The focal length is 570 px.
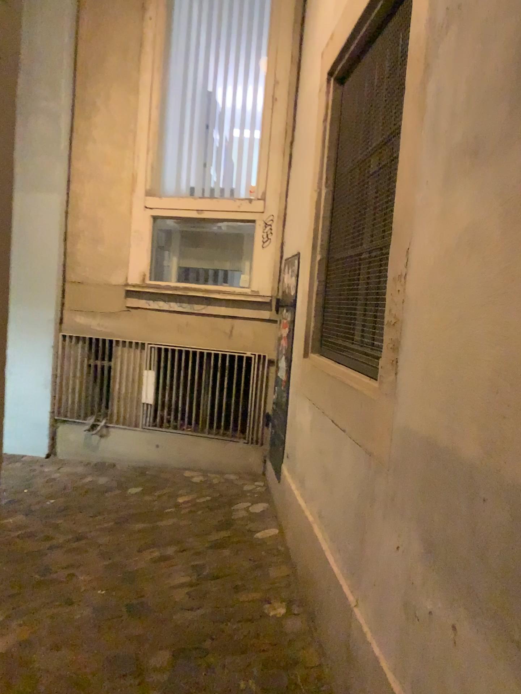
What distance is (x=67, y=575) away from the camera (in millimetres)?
2373

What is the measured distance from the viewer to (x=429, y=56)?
1.32 metres

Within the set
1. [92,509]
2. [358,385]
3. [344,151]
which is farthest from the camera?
[92,509]

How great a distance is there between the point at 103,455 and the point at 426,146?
10.9 feet

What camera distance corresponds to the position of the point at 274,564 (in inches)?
99.2

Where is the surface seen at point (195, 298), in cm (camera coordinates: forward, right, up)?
(380, -43, 32)

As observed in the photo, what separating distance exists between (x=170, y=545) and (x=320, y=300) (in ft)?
4.40

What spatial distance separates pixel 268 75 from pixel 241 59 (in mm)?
643

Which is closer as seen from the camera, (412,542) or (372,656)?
(412,542)

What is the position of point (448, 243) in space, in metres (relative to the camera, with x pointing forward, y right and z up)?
(1.16, 0.38, 0.21)

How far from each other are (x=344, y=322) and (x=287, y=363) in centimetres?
97

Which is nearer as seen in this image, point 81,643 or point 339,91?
point 81,643

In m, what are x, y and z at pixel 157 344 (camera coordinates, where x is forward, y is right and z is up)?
(3.89, -0.70, 0.02)

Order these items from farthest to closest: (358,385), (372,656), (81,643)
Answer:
(81,643)
(358,385)
(372,656)

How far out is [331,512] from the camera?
1.95 metres

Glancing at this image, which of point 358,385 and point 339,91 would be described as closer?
point 358,385

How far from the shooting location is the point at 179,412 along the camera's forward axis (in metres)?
3.93

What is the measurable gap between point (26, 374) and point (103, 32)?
246 centimetres

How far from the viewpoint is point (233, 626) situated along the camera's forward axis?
207 cm

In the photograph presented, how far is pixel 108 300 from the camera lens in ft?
13.0

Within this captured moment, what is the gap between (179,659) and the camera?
1891 millimetres

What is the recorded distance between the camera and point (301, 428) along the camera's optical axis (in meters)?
2.59

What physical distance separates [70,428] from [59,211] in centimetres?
154
